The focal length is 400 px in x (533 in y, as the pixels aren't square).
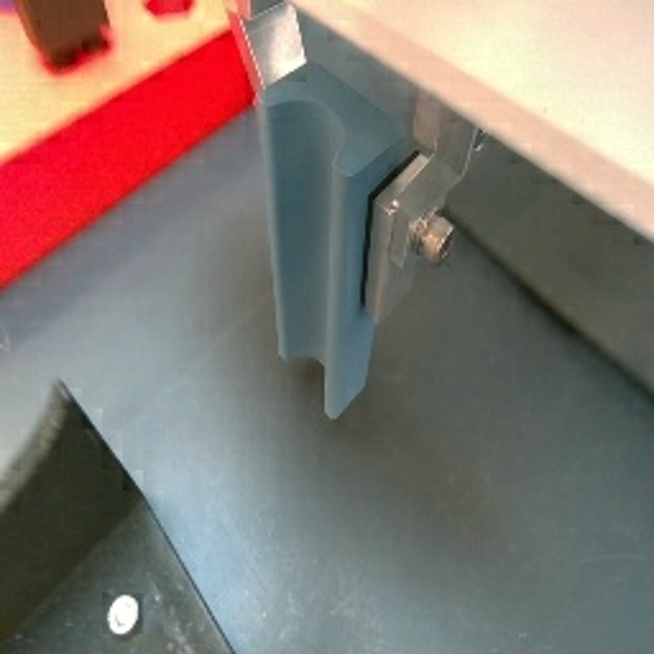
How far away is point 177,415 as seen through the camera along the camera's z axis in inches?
7.51

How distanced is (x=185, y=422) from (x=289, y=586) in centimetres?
7.4

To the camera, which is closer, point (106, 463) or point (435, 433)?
point (106, 463)

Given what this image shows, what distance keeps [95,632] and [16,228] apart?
0.522ft

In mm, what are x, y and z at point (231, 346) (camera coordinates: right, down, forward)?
(-46, 8, 209)

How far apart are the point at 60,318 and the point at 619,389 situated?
29.9 cm

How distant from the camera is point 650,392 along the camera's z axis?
20.4 cm

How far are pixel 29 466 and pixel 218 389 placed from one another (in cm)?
9.1

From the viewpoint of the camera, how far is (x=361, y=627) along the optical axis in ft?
0.51

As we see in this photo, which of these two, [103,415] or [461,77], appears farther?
[103,415]

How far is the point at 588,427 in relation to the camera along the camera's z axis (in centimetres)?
20.0

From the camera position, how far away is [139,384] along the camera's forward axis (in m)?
0.20

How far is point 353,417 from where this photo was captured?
195 mm

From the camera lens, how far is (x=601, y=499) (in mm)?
184

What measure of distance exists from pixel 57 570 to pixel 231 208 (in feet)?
0.56

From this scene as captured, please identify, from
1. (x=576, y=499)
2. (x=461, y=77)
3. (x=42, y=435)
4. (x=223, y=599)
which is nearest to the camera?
(x=461, y=77)

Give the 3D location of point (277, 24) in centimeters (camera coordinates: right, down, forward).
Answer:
(-1.2, -6.4, 11.2)

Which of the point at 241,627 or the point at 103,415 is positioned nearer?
the point at 241,627

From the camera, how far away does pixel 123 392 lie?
0.637ft

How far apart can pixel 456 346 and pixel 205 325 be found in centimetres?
13.6

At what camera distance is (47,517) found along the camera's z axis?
12.7 cm

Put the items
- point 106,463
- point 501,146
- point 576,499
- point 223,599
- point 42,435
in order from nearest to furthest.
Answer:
1. point 42,435
2. point 106,463
3. point 223,599
4. point 576,499
5. point 501,146

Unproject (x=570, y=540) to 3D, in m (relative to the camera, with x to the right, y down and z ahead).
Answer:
(0.112, 0.071, 0.175)
